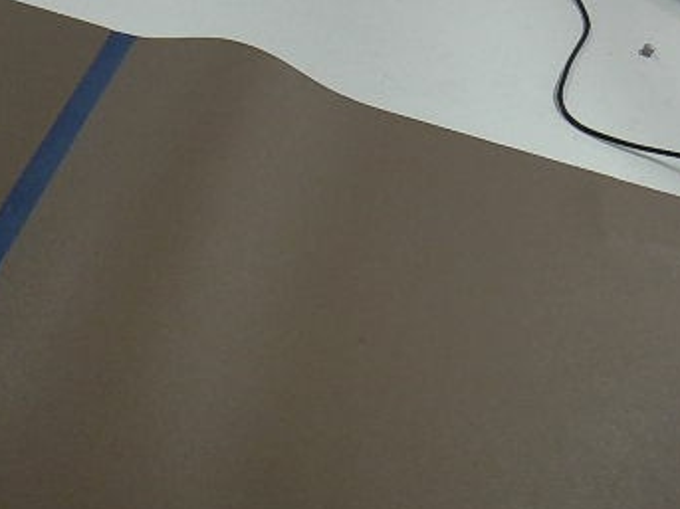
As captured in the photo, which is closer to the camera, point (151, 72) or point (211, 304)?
point (211, 304)

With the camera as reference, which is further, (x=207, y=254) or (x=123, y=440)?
(x=207, y=254)

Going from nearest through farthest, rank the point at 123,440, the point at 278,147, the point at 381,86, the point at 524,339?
the point at 123,440 → the point at 524,339 → the point at 278,147 → the point at 381,86

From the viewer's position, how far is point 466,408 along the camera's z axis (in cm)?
29.2

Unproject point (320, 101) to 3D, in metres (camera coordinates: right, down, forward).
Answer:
(-0.008, -0.061, 0.375)

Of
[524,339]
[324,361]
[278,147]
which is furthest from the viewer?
[278,147]

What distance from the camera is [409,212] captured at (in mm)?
344

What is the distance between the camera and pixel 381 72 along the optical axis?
57.5 centimetres

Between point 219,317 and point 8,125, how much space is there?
4.27 inches

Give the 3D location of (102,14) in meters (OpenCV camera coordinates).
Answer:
(-0.140, -0.141, 0.559)

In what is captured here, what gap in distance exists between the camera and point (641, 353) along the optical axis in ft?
1.05

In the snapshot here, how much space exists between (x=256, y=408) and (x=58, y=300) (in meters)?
0.07

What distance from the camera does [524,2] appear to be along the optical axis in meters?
0.65

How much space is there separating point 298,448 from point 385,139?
0.14m

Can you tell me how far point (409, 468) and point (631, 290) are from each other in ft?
0.40

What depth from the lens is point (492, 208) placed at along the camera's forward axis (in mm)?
354

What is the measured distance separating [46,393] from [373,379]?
9.8 cm

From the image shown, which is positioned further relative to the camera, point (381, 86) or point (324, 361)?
point (381, 86)

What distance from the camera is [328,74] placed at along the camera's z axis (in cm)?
56.5

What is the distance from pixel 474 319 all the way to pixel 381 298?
0.109ft

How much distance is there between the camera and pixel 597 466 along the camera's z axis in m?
0.29

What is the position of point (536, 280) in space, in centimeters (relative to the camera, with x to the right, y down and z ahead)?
(7.2, 0.9, 33.4)

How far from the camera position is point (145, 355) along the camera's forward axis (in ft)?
0.93
